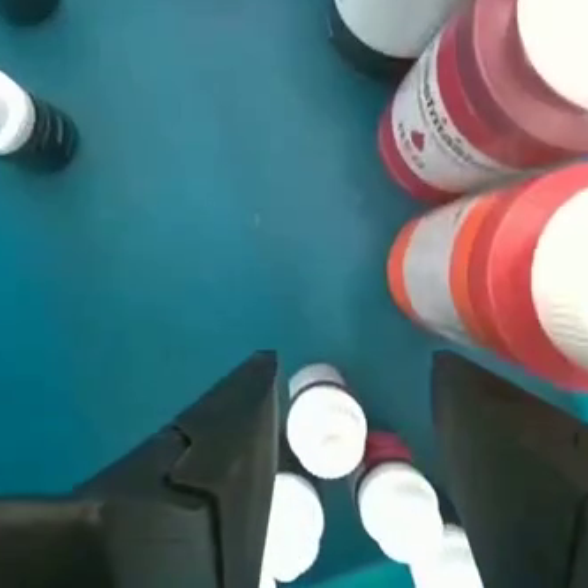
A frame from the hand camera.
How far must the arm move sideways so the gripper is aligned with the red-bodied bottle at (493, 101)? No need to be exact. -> right 2 cm
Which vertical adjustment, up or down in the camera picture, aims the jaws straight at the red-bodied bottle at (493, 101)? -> up
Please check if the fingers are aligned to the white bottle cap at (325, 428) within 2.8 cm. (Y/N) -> Y
